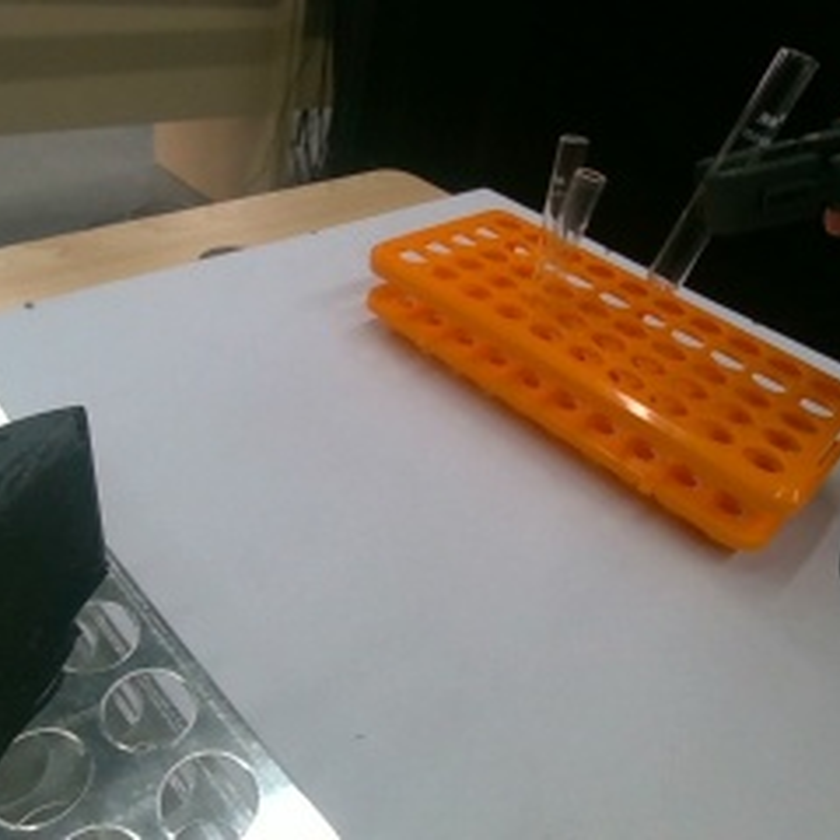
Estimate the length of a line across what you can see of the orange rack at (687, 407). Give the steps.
True span ≈ 24.2 cm
Opposite edges: (421, 231), (816, 484)
Apparent span = √((816 − 421)² + (484 − 231)²) = 469 px
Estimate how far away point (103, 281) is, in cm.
46.6
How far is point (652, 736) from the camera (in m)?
0.260
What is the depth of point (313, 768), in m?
0.230
